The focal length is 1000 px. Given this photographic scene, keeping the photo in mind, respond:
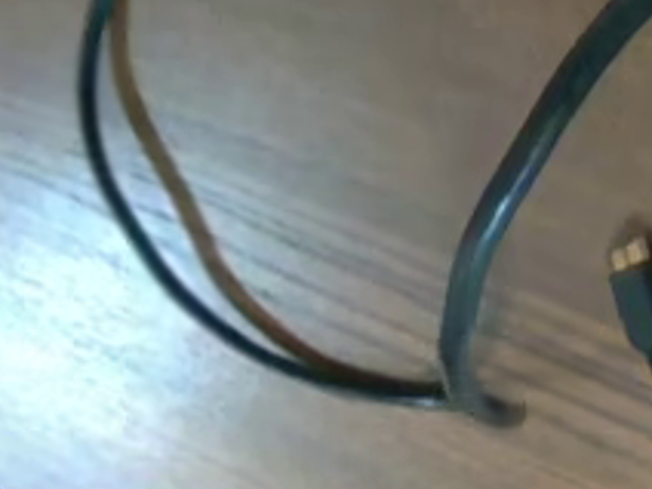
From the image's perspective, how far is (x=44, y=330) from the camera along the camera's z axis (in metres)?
0.384

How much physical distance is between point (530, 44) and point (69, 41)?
15.8 cm

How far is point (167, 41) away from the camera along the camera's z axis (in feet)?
1.036

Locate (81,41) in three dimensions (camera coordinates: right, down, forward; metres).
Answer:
(-0.075, -0.064, 0.332)

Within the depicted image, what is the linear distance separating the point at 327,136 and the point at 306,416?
9.4cm

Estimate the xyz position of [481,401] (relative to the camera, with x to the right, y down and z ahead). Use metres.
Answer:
(0.046, 0.046, 0.294)

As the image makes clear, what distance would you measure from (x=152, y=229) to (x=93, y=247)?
0.028m

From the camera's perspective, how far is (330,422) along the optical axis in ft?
1.072

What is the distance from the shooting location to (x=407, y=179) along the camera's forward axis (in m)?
0.285

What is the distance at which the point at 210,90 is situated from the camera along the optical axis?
31.3cm

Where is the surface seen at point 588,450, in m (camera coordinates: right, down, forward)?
(0.075, 0.059, 0.280)

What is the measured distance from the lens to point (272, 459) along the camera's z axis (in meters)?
0.345

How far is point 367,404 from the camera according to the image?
31.7 centimetres

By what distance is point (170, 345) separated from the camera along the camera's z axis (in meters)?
0.353

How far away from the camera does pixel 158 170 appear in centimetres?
33.3

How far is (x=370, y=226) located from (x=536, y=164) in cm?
5.7

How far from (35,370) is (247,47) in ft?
0.526
